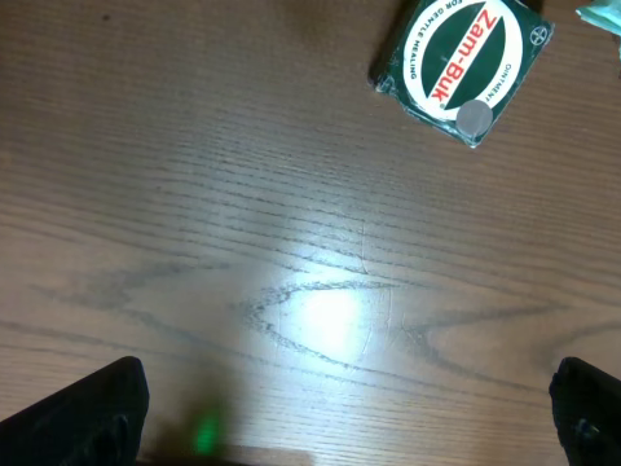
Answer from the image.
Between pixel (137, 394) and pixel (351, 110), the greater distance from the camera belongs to pixel (351, 110).
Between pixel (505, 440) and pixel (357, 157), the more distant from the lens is pixel (505, 440).
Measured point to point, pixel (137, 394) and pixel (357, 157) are 17.1 centimeters apart.
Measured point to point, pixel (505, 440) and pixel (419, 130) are 26.6 centimeters apart.
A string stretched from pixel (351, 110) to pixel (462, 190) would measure 8.0 centimeters.
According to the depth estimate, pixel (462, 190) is 23.8 centimeters from the camera.
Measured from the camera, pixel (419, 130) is 22.5 centimeters away.
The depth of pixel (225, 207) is 25.1 centimeters.
